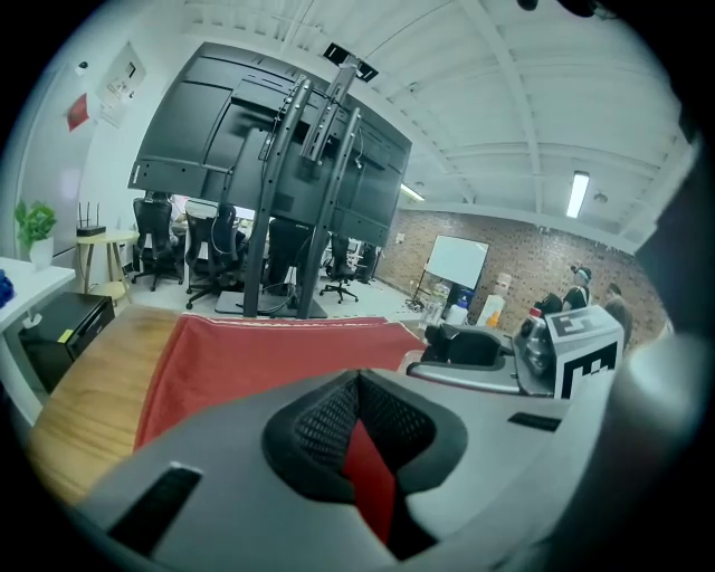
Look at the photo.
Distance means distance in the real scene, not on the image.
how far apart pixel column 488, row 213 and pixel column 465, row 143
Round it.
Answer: 2.0 m
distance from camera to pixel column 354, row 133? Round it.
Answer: 0.5 m
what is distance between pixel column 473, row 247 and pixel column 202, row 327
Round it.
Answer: 3.9 m
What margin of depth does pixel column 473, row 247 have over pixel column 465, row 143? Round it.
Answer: 1.0 m
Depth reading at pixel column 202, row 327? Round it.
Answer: 0.3 m
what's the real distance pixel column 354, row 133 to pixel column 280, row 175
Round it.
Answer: 0.3 m
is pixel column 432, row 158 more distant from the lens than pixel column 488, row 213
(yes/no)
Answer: no
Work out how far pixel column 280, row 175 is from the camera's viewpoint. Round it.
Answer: 0.5 m
